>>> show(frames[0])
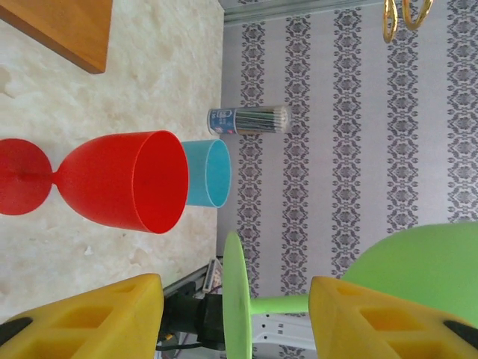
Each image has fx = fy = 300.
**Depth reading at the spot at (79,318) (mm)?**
The camera is 72 millimeters from the spot at (79,318).

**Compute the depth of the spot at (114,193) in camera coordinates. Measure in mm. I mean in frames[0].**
That's 202 millimeters.

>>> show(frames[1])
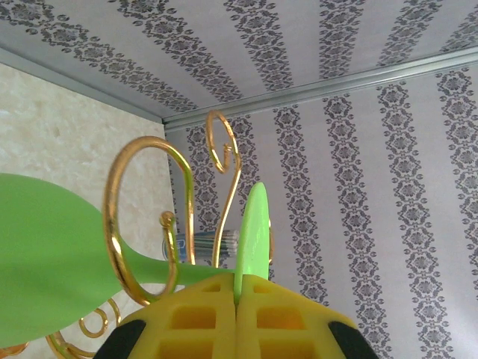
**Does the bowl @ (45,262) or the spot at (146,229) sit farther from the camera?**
Probably the spot at (146,229).

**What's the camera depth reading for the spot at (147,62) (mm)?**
Somewhere near 550 millimeters.

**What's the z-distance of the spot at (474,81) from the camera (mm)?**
Looks like 687 millimeters.

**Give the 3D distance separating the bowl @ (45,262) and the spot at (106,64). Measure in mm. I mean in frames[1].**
About 507 millimeters.

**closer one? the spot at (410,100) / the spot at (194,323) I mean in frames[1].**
The spot at (194,323), by the look of it.

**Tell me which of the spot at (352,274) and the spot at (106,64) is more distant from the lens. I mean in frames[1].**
The spot at (352,274) is more distant.

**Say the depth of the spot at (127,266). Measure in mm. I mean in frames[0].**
I'd estimate 447 millimeters.

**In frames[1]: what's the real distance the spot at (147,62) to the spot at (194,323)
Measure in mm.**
Best guess: 564 millimeters.

